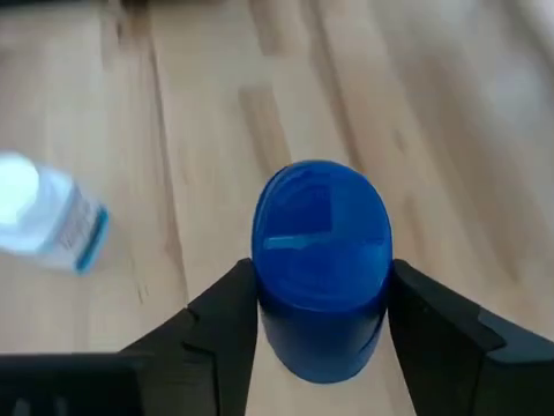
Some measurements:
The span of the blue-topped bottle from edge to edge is 3.3 cm.
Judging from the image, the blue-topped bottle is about 6.5 cm long.
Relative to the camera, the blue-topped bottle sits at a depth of 8.9 cm.
